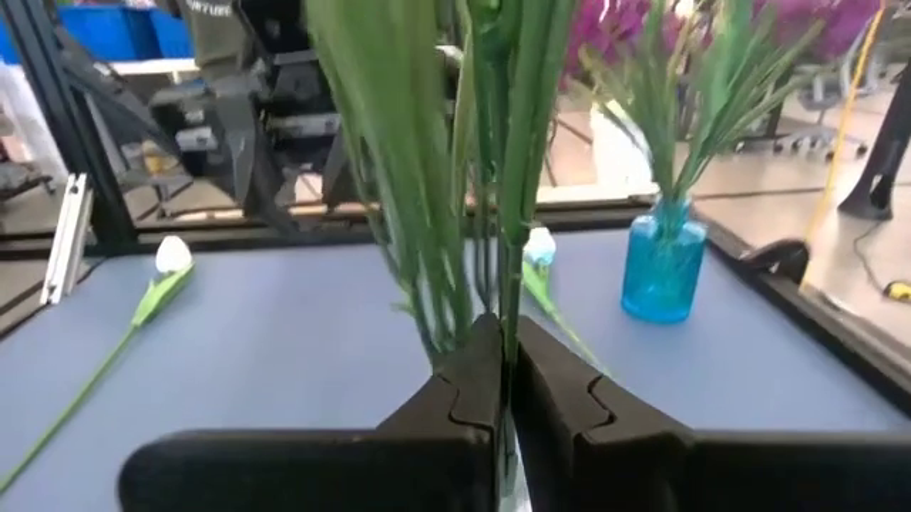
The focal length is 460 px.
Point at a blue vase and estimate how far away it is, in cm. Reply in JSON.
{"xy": [665, 249], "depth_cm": 39.2}
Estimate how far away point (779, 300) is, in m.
0.432
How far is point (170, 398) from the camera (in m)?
0.352
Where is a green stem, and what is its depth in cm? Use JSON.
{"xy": [90, 384], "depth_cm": 36.5}
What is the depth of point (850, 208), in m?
2.859
